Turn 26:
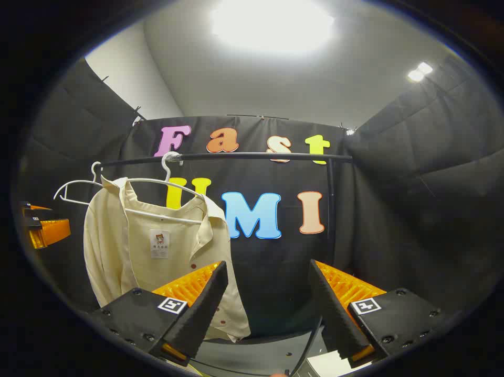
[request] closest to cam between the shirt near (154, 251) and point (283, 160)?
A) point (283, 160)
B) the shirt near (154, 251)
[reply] B) the shirt near (154, 251)
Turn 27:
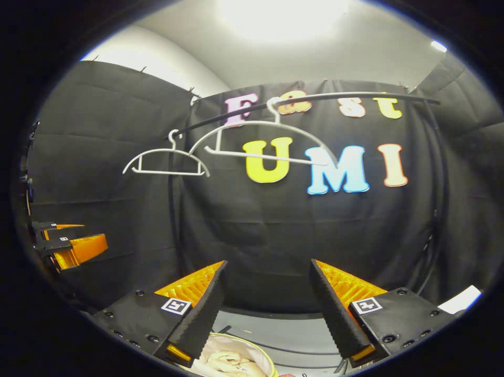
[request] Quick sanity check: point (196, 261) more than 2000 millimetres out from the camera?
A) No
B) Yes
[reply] A) No
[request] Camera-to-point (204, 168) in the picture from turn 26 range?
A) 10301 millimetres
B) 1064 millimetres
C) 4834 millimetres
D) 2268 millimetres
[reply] B) 1064 millimetres
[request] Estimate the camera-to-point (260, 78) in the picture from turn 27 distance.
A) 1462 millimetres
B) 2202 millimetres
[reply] B) 2202 millimetres
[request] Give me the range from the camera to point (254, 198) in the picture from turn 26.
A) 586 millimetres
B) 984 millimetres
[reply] B) 984 millimetres
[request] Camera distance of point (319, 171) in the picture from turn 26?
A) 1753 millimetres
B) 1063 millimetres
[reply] B) 1063 millimetres
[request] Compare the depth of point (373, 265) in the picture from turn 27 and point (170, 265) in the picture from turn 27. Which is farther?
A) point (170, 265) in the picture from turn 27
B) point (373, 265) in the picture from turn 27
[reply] A) point (170, 265) in the picture from turn 27
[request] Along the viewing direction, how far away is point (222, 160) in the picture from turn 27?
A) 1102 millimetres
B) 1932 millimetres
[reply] A) 1102 millimetres
